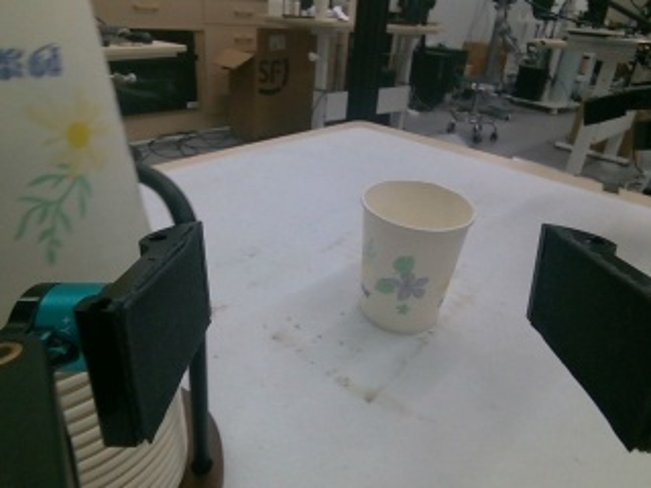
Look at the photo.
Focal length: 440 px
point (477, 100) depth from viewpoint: 3517 millimetres
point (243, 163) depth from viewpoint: 541 millimetres
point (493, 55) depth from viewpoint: 4365 millimetres
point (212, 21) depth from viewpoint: 2657 millimetres
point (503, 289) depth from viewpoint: 339 millimetres
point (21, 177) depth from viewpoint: 91 millimetres
